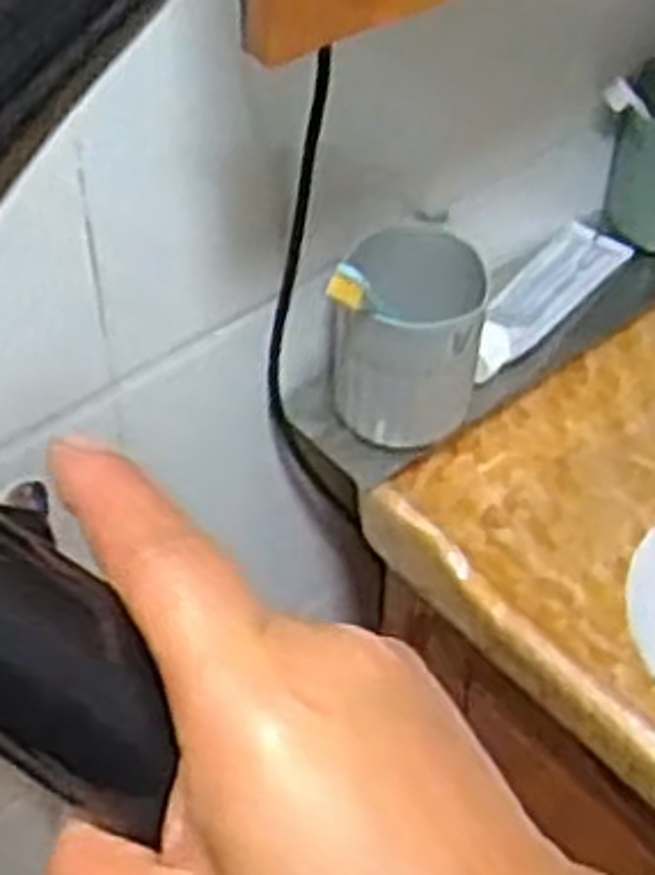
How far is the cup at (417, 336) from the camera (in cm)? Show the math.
Edges: (407, 223), (407, 450)
Real size ≈ 13.1 cm
Size in the image = 450 − 223 = 227 px
Focal length ≈ 1420 px
Distance = focal length × real size / size in the image = 1420 × 13.1 / 227 = 81.9 cm
